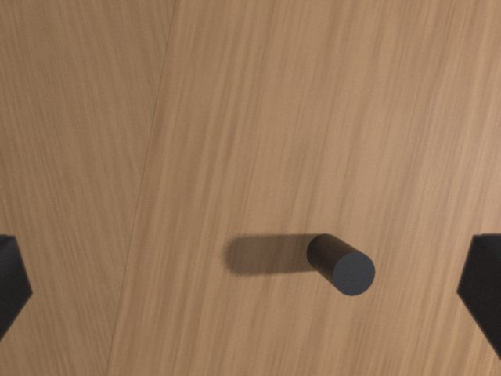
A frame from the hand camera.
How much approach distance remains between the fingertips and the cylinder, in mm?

113 mm

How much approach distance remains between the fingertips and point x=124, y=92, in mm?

169 mm

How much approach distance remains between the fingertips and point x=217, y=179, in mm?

160 mm

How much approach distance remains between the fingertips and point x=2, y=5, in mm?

174 mm

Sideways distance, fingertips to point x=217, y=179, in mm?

left: 19 mm

